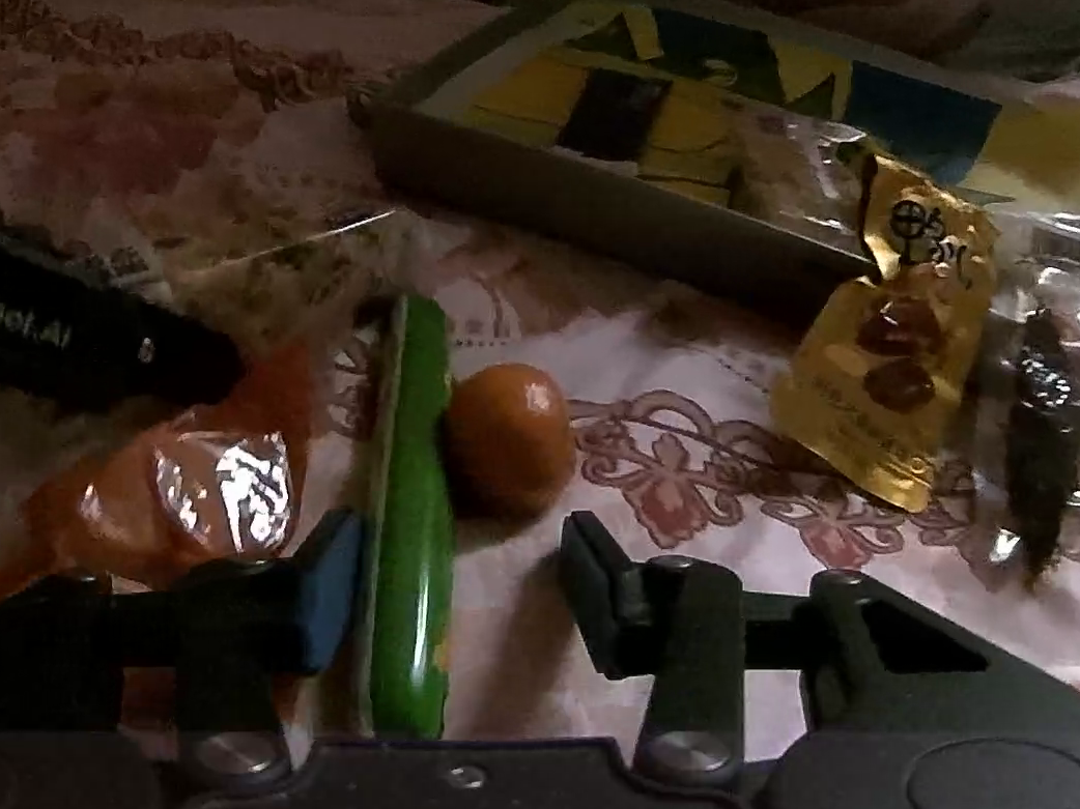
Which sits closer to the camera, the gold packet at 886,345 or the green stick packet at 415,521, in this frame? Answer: The green stick packet.
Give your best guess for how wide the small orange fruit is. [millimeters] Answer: 30 millimetres.
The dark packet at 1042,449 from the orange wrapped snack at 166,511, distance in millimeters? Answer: 221 millimetres.
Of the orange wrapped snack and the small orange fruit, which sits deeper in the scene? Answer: The small orange fruit.
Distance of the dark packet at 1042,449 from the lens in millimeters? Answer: 172 millimetres.
